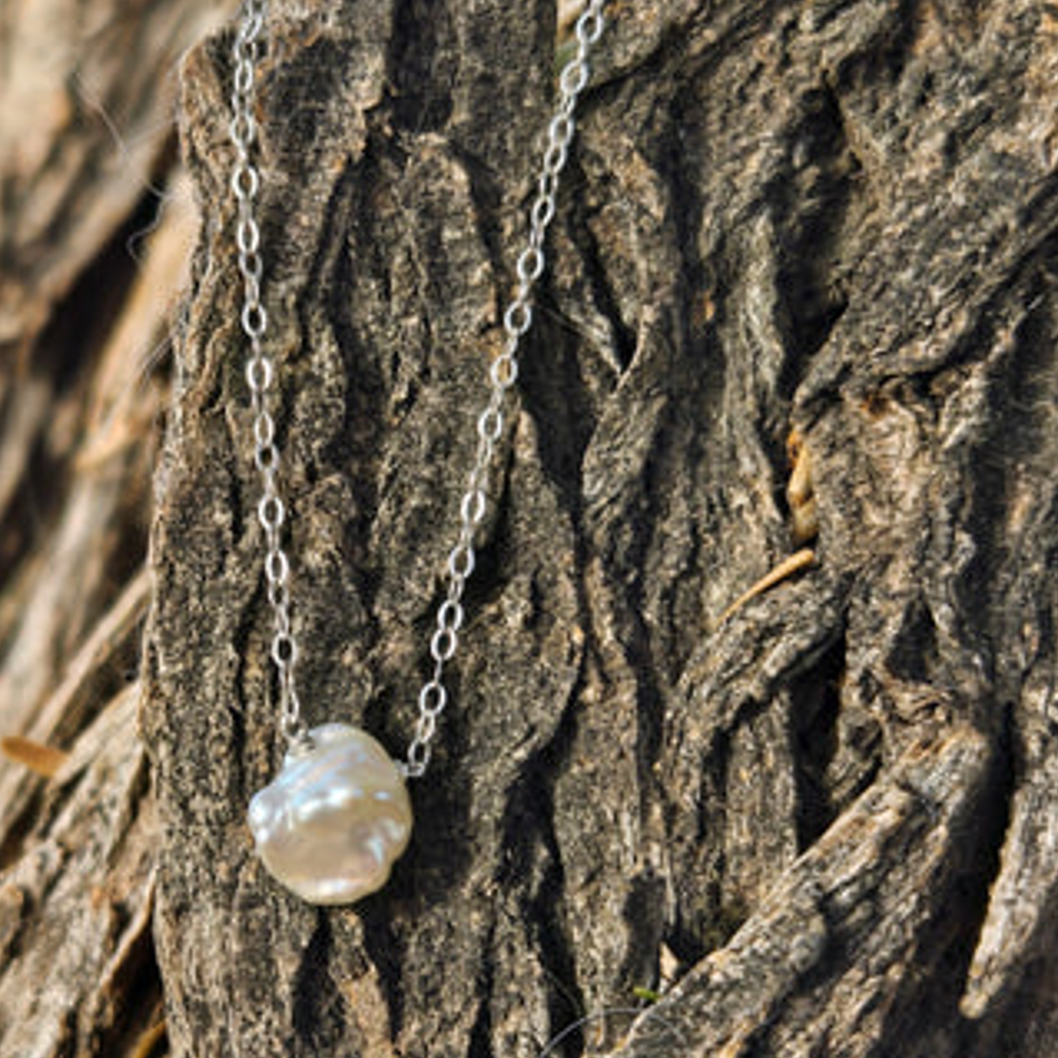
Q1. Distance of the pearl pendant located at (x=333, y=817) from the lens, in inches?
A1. ~6.6 inches

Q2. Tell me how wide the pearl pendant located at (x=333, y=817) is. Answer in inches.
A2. ~0.4 inches

